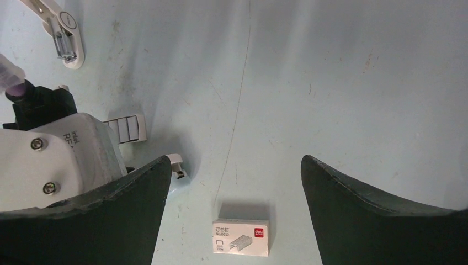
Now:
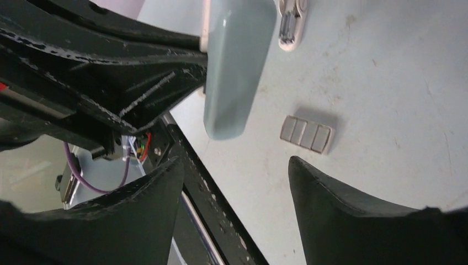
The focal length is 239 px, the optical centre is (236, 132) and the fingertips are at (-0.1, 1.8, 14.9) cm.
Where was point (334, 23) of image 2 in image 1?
[105, 31]
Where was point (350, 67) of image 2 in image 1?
[132, 61]
